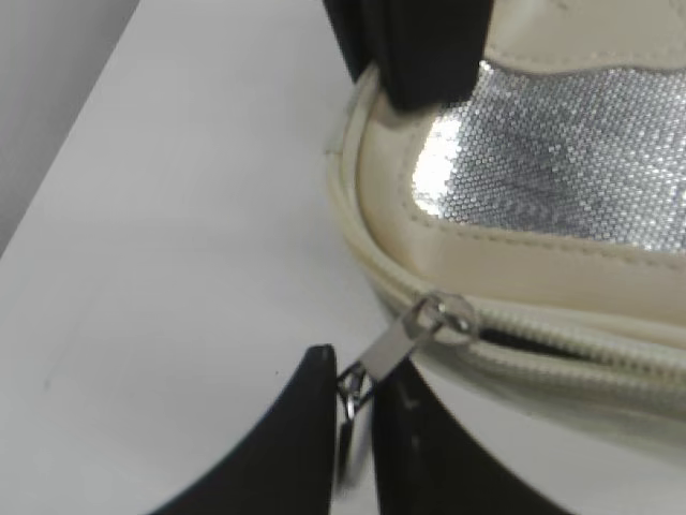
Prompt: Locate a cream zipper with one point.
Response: (556, 339)

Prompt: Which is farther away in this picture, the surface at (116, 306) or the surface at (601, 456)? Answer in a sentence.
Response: The more distant is the surface at (116, 306).

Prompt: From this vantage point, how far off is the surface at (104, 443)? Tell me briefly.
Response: 0.262 m or so.

